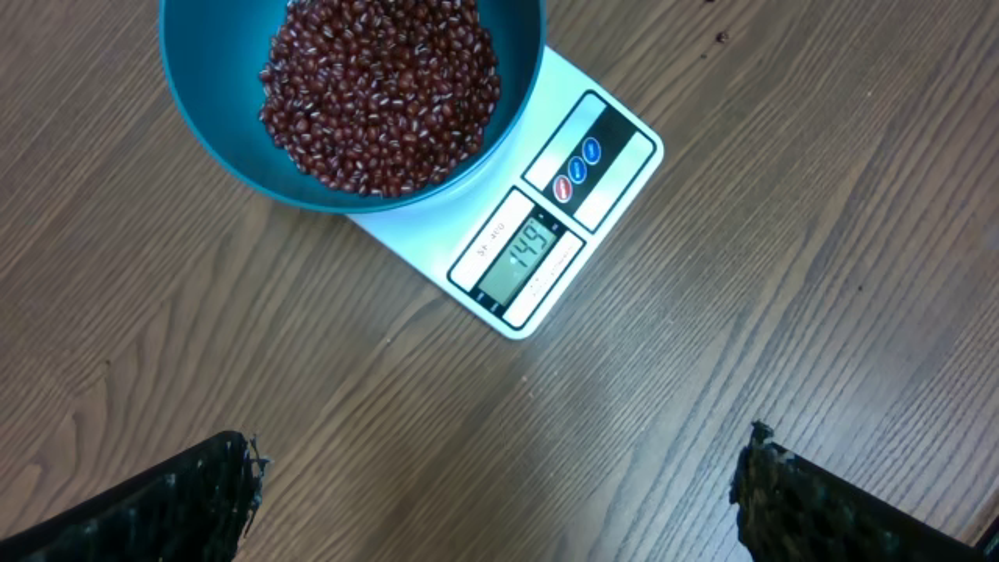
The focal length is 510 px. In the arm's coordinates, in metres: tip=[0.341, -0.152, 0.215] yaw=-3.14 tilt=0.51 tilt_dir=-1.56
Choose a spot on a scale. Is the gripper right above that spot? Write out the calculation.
Scale: at (501, 239)
Spot straight below the gripper: (501, 355)
Error right in the picture ≈ -0.001 m
Error up in the picture ≈ 0.069 m
Picture right, in the arm's axes = (cos(yaw), sin(yaw)) = (cos(-3.14), sin(-3.14)) = (-1.000, -0.002)
Picture up, in the arm's axes = (-sin(yaw), cos(yaw)) = (0.002, -1.000)
Move = error right × picture right + error up × picture up = -0.001 × (-1.000, -0.002) + 0.069 × (0.002, -1.000) = (0.001, -0.069) m
Target = tip + move = (0.341, -0.152) + (0.001, -0.069) = (0.342, -0.221) m
Distance to move = √(0.001² + (-0.069)²) = 0.069 m
Lined up (within 0.02 m)? 0.069 ≥ 0.02, so no
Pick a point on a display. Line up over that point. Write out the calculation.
Display: at (533, 242)
Spot straight below the gripper: (501, 355)
Error right in the picture ≈ 0.018 m
Error up in the picture ≈ 0.068 m
Picture right, in the arm's axes = (cos(yaw), sin(yaw)) = (cos(-3.14), sin(-3.14)) = (-1.000, -0.002)
Picture up, in the arm's axes = (-sin(yaw), cos(yaw)) = (0.002, -1.000)
Move = error right × picture right + error up × picture up = 0.018 × (-1.000, -0.002) + 0.068 × (0.002, -1.000) = (-0.018, -0.068) m
Target = tip + move = (0.341, -0.152) + (-0.018, -0.068) = (0.323, -0.220) m
Distance to move = √((-0.018)² + (-0.068)²) = 0.070 m
Already lined up (within 0.02 m)? 0.070 ≥ 0.02, so no
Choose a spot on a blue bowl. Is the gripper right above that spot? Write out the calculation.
Blue bowl: at (216, 32)
Spot straight below the gripper: (501, 355)
Error right in the picture ≈ -0.141 m
Error up in the picture ≈ 0.161 m
Picture right, in the arm's axes = (cos(yaw), sin(yaw)) = (cos(-3.14), sin(-3.14)) = (-1.000, -0.002)
Picture up, in the arm's axes = (-sin(yaw), cos(yaw)) = (0.002, -1.000)
Move = error right × picture right + error up × picture up = -0.141 × (-1.000, -0.002) + 0.161 × (0.002, -1.000) = (0.141, -0.161) m
Target = tip + move = (0.341, -0.152) + (0.141, -0.161) = (0.482, -0.313) m
Distance to move = √(0.141² + (-0.161)²) = 0.214 m
Lined up (within 0.02 m)? 0.214 ≥ 0.02, so no
